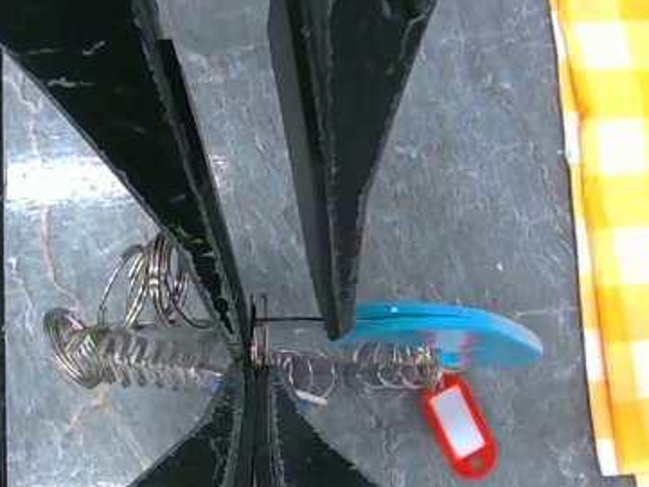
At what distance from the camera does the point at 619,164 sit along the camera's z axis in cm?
33.6

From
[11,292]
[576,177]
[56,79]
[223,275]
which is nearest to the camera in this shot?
[56,79]

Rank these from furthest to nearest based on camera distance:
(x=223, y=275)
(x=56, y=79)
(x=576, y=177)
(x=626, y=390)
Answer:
(x=576, y=177) → (x=626, y=390) → (x=223, y=275) → (x=56, y=79)

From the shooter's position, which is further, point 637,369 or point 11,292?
point 637,369

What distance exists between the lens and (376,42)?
0.309ft

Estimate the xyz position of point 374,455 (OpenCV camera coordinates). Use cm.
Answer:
(2.1, 9.2, 30.1)

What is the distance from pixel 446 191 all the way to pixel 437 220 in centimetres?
1.4

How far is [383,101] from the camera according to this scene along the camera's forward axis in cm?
10.3

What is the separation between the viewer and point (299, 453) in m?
0.096

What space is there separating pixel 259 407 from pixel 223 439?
1.7 cm

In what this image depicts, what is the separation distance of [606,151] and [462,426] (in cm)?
14.3

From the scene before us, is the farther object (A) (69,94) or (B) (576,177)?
(B) (576,177)

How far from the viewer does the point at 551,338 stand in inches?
12.75

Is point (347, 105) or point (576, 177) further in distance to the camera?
point (576, 177)

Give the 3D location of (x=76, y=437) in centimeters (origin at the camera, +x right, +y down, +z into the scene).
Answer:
(-10.3, 8.0, 27.9)

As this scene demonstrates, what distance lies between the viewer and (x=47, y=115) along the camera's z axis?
0.298m

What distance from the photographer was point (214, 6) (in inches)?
12.59

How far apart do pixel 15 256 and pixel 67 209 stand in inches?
1.15

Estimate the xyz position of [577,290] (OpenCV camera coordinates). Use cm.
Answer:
(11.5, 2.2, 33.0)

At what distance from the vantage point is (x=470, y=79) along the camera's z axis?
1.104ft

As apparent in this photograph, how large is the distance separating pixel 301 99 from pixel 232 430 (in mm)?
55

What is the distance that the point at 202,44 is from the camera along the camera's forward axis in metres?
0.316

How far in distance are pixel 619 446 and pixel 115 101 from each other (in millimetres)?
286
